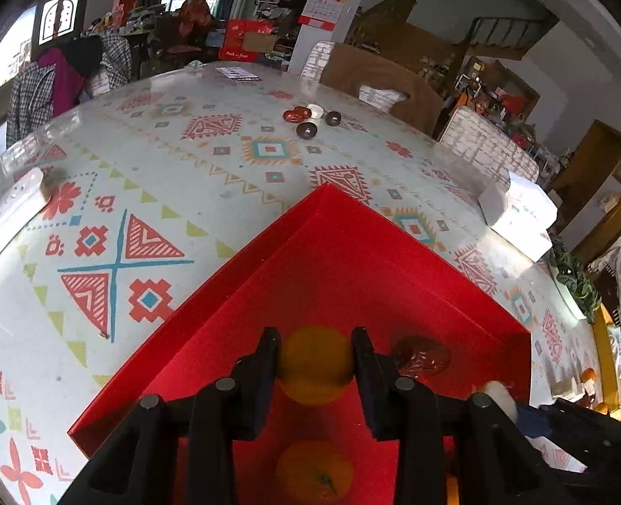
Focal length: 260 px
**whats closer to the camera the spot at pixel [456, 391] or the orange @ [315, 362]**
The orange @ [315, 362].

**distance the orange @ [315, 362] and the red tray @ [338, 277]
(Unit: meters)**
Approximately 0.09 m.

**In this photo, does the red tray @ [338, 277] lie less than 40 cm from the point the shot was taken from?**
Yes.

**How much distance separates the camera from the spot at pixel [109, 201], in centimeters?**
Approximately 17 cm.

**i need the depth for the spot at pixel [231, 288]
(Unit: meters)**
Approximately 0.15 m.

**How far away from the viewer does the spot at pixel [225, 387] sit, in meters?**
Approximately 0.07 m.

